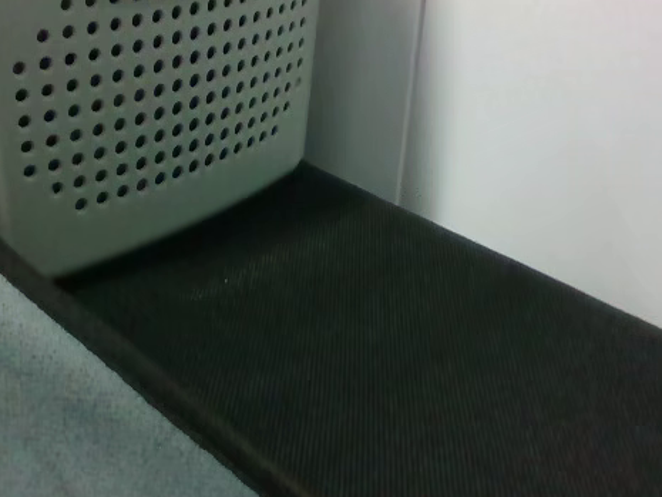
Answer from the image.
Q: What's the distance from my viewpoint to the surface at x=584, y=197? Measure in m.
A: 0.456
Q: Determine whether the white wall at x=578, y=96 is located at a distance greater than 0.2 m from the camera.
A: Yes
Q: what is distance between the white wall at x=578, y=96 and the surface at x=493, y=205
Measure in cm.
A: 8.1
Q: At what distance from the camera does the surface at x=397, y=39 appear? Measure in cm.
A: 50.3
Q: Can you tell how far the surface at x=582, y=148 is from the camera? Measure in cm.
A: 44.8
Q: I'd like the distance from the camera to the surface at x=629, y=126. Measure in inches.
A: 16.9
